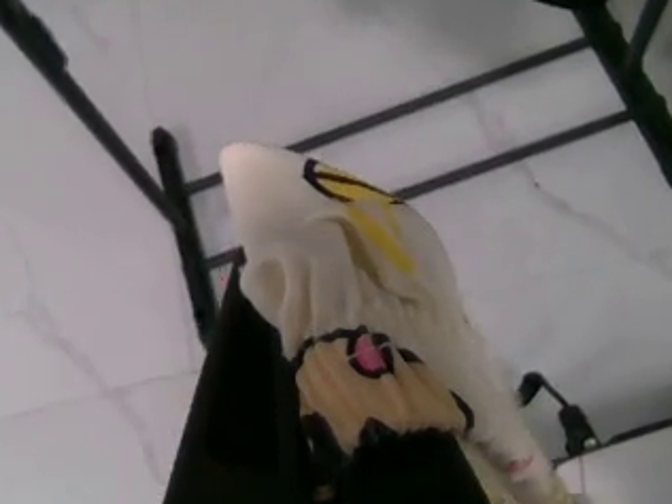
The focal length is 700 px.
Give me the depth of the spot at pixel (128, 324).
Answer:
about 106.1 centimeters
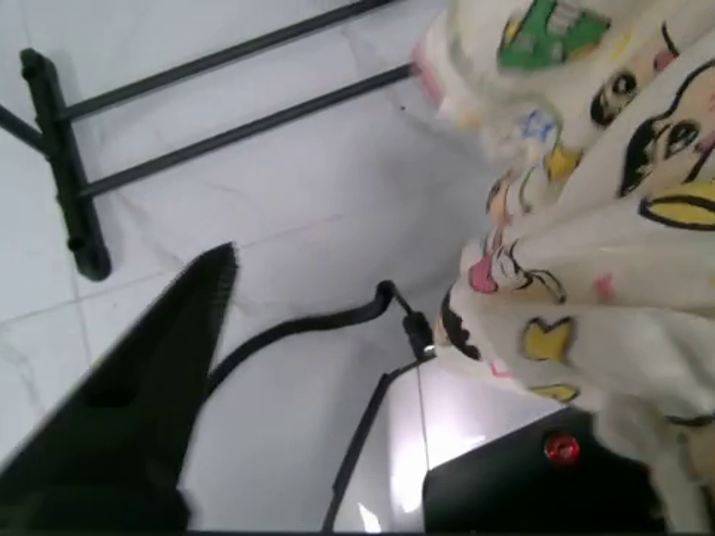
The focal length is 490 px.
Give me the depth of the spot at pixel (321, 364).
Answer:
about 69.4 centimeters
